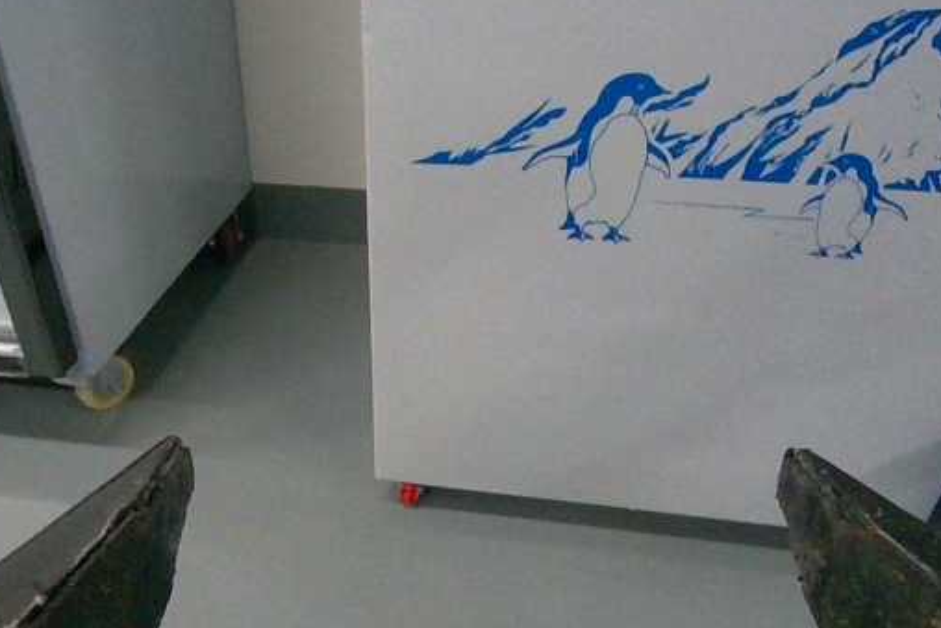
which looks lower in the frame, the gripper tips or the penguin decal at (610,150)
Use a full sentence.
The gripper tips are lower in the frame.
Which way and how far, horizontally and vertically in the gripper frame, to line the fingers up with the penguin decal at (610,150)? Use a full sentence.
Aligning the claw with the penguin decal at (610,150) in the gripper's frame takes 0.125 metres to the right and 0.088 metres down.
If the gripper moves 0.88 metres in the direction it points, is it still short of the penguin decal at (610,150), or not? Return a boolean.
false
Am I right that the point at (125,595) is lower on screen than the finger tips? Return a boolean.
True.
